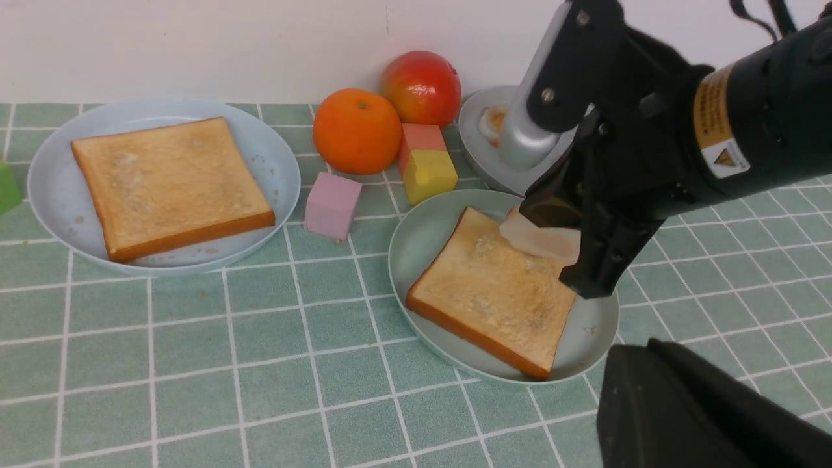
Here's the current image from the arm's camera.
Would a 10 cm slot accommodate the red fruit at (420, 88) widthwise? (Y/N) Y
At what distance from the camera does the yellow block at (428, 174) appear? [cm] 49 cm
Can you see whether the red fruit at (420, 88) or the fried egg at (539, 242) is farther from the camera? the red fruit
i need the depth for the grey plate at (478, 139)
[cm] 58 cm
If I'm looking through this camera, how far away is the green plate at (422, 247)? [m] 0.47 m
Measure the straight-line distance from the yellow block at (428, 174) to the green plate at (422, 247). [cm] 6 cm
